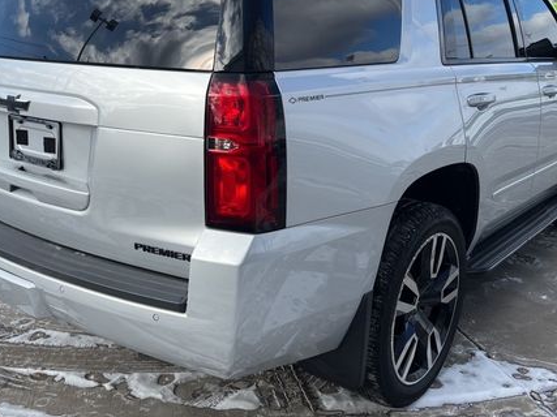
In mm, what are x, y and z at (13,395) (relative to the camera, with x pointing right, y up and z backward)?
(-1135, -800, -2881)

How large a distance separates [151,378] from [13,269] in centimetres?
90

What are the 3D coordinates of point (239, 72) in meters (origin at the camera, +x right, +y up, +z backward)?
(-0.12, 0.41, -1.97)

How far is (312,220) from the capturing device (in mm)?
2148

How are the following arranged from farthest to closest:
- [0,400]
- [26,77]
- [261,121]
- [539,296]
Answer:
[539,296] > [0,400] > [26,77] > [261,121]

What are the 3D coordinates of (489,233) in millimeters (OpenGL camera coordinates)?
(1172, -139, -3731)

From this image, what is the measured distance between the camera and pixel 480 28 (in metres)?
3.33

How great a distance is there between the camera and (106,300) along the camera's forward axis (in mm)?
2174

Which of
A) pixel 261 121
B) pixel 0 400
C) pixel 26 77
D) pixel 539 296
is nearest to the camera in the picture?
pixel 261 121

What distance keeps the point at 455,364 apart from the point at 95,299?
187 cm

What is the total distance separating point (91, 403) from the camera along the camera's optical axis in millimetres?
2839

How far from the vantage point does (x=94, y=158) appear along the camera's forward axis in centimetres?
221

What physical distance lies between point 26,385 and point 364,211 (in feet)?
5.64

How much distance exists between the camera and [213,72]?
1.99 meters

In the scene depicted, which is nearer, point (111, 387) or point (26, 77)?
point (26, 77)

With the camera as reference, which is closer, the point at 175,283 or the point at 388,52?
the point at 175,283

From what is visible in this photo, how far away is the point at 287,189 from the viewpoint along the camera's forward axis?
2.05 metres

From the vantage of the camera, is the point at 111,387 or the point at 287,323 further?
the point at 111,387

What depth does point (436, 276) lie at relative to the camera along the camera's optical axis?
299cm

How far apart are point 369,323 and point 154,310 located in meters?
0.84

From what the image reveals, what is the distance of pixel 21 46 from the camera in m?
2.54

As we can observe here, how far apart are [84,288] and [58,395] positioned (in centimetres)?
90

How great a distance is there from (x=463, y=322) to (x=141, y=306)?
7.25ft
